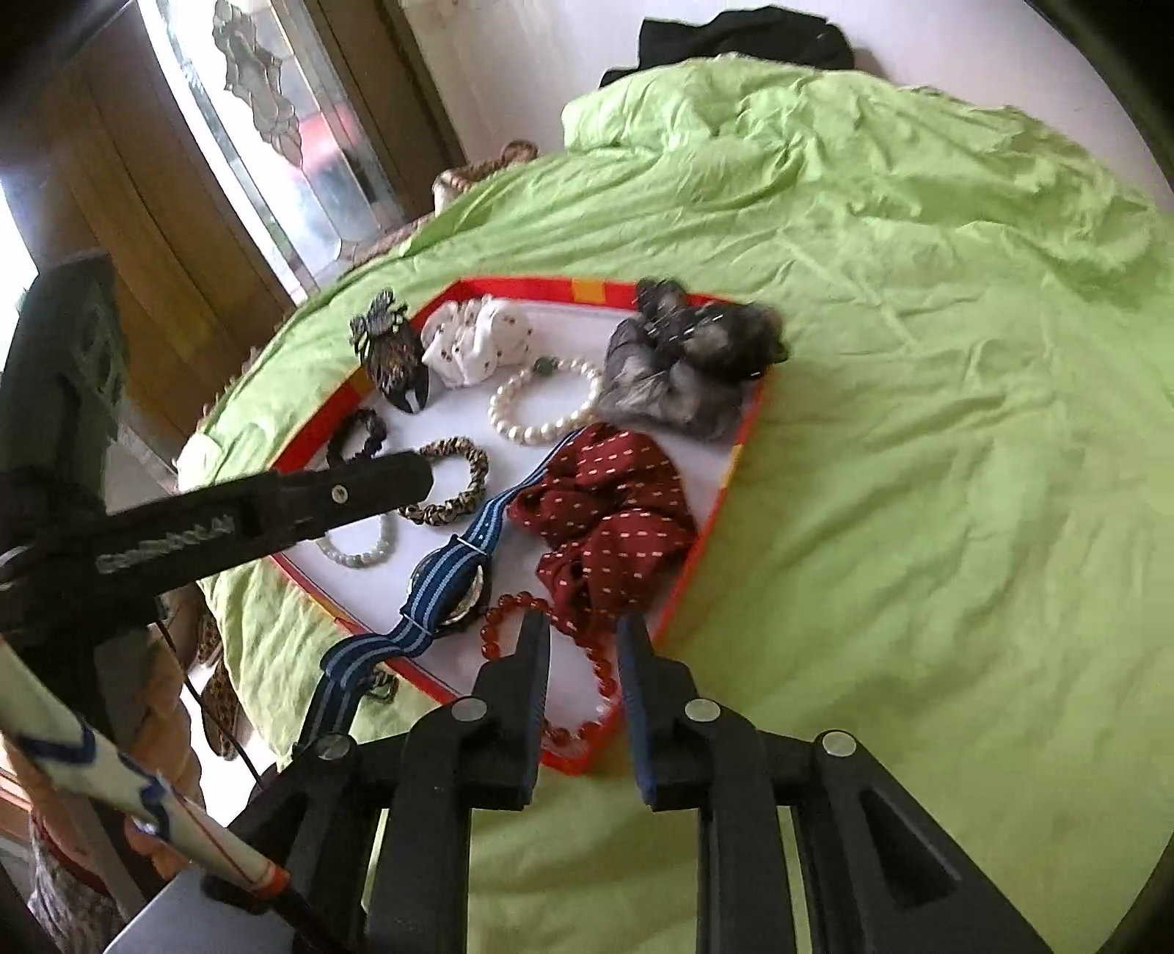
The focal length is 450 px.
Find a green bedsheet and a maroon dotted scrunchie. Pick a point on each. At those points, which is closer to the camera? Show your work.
Green bedsheet: at (939, 564), depth ≈ 15.6 cm
Maroon dotted scrunchie: at (609, 508), depth ≈ 18.8 cm
Comparison: 15.6 < 18.8
Answer: green bedsheet
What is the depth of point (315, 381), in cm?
33.8
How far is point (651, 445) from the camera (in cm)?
18.3
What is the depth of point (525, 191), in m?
0.487
